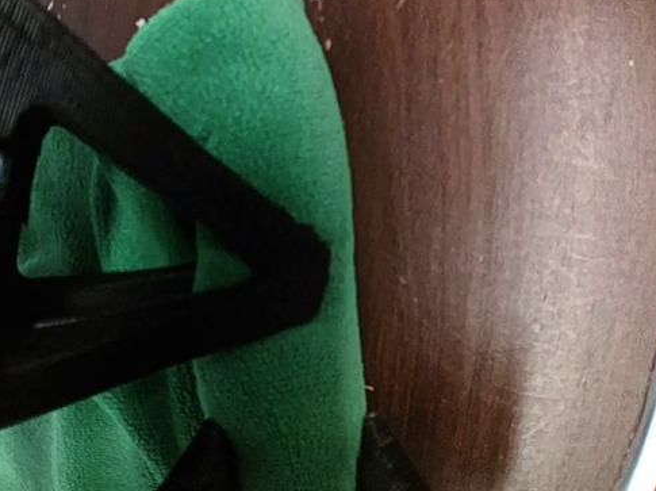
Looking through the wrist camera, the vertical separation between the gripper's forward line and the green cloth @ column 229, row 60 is eight centimetres up.
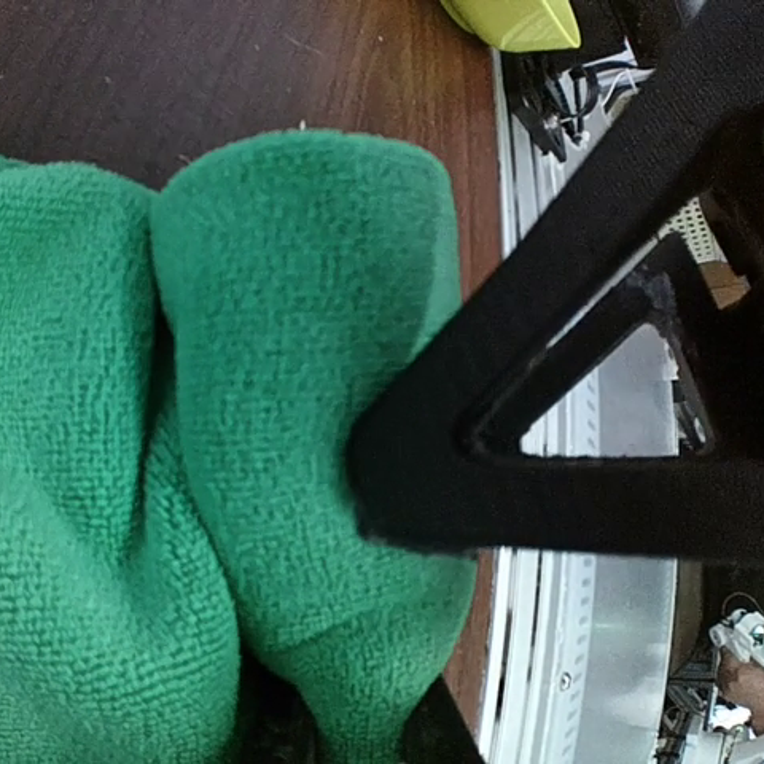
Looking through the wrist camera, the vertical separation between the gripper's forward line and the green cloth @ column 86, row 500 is five centimetres up.
